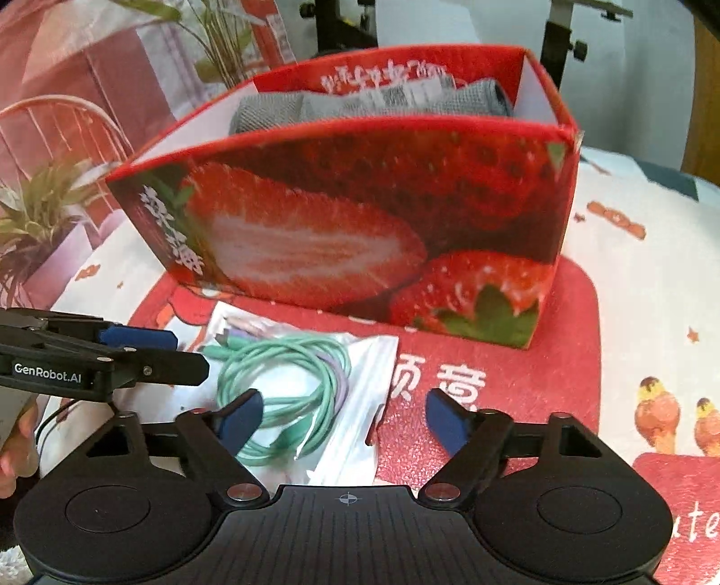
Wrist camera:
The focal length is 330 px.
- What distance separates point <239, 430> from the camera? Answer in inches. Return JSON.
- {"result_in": 4.3}
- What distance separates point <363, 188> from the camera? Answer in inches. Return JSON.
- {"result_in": 5.2}
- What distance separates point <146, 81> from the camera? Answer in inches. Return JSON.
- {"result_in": 16.2}
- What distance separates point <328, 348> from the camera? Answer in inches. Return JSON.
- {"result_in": 8.1}
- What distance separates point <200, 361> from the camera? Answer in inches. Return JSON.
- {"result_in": 7.3}
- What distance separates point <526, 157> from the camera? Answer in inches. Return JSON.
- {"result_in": 3.6}
